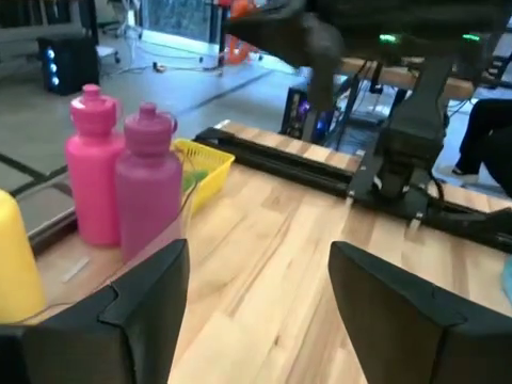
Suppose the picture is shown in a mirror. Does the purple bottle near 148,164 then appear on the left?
no

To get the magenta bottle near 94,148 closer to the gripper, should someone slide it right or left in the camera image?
right

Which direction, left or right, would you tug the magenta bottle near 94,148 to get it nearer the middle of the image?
right

